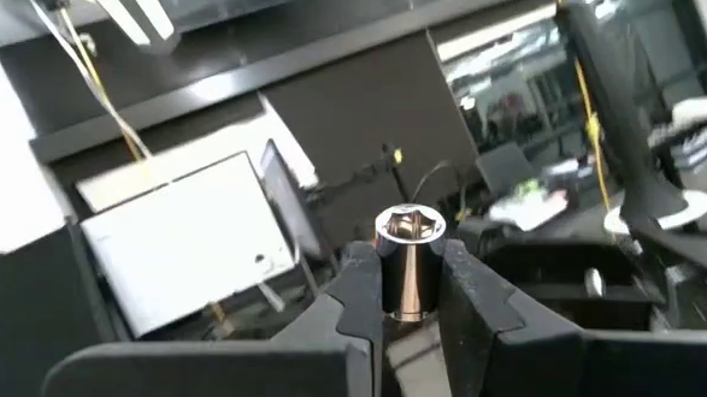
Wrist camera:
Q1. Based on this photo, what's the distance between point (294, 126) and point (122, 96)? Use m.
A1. roughly 1.33m

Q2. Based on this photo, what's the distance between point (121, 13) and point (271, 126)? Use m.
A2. roughly 1.54m

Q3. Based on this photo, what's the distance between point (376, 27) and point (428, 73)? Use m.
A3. roughly 0.62m

